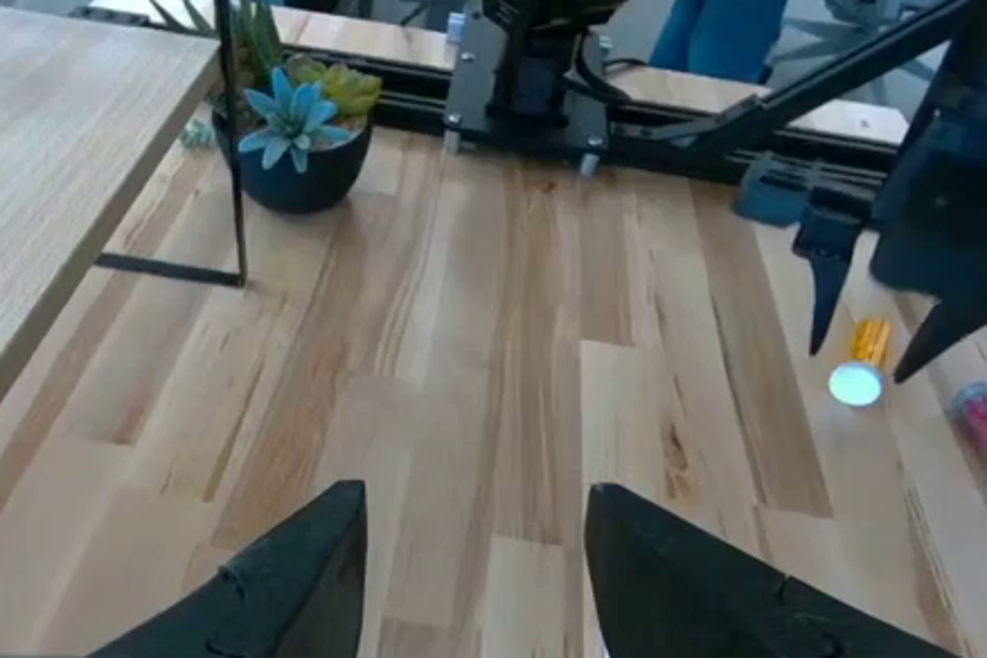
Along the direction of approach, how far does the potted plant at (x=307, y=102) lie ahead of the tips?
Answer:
~346 millimeters
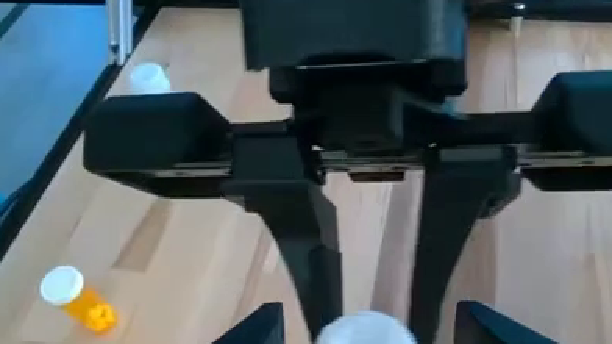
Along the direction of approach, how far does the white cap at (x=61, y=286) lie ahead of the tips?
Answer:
~199 millimeters
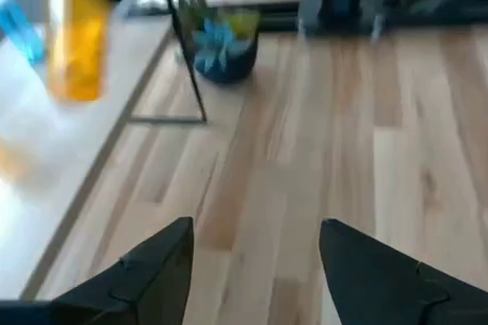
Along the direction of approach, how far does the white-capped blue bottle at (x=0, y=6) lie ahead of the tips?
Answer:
~231 millimeters
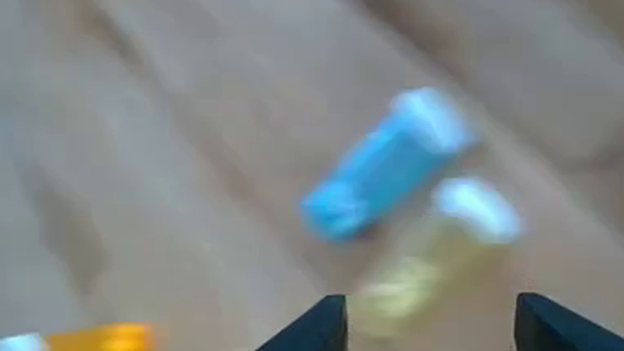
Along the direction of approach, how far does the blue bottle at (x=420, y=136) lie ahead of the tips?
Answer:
~91 millimeters
